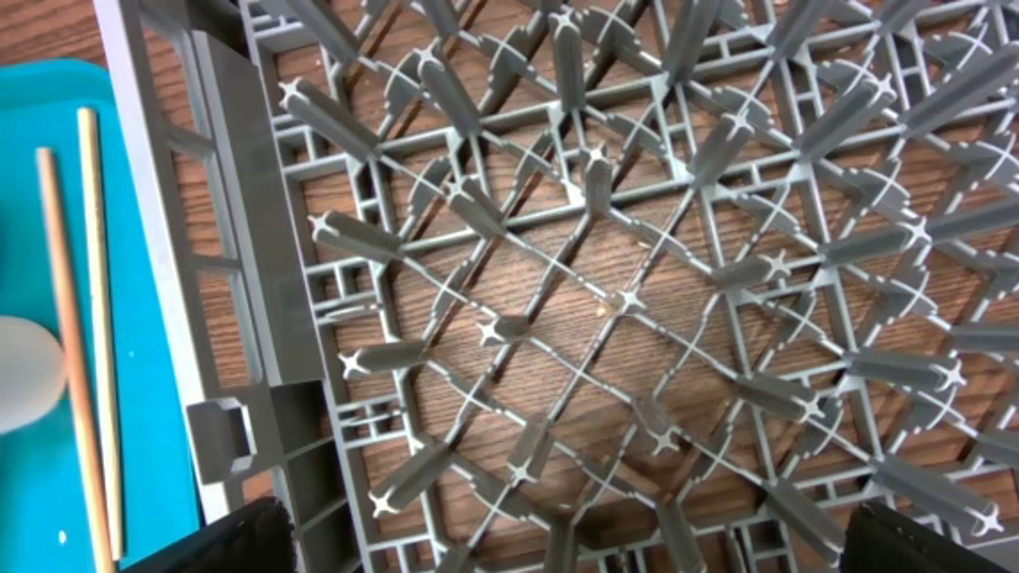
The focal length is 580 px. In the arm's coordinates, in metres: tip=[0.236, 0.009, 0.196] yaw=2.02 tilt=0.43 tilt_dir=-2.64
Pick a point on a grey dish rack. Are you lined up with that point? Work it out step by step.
Grey dish rack: pixel (1018, 56)
Going straight down, the gripper lands at: (576, 389)
Gap right in the picture ~ 0.157 m
Gap up in the picture ~ 0.131 m
Picture right, in the arm's axes = (cos(yaw), sin(yaw)) = (cos(2.02), sin(2.02)) = (-0.434, 0.901)
Picture up, in the arm's axes = (-sin(yaw), cos(yaw)) = (-0.901, -0.434)
Move = gap right * picture right + gap up * picture up = 0.157 * (-0.434, 0.901) + 0.131 * (-0.901, -0.434) = (-0.186, 0.085) m
Target = tip + move = (0.236, 0.009) + (-0.186, 0.085) = (0.050, 0.094) m
Length of the move = sqrt((-0.186)**2 + 0.085**2) = 0.205 m
Lined up (within 0.02 m)? 0.205 >= 0.02, so no
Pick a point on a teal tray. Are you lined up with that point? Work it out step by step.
Teal tray: pixel (54, 88)
Going straight down, the gripper lands at: (576, 389)
Gap right in the picture ~ -0.283 m
Gap up in the picture ~ 0.157 m
Picture right, in the arm's axes = (cos(yaw), sin(yaw)) = (cos(2.02), sin(2.02)) = (-0.434, 0.901)
Picture up, in the arm's axes = (-sin(yaw), cos(yaw)) = (-0.901, -0.434)
Move = gap right * picture right + gap up * picture up = -0.283 * (-0.434, 0.901) + 0.157 * (-0.901, -0.434) = (-0.019, -0.323) m
Target = tip + move = (0.236, 0.009) + (-0.019, -0.323) = (0.217, -0.314) m
Length of the move = sqrt((-0.019)**2 + (-0.323)**2) = 0.324 m
Lined up (within 0.02 m)? 0.324 >= 0.02, so no
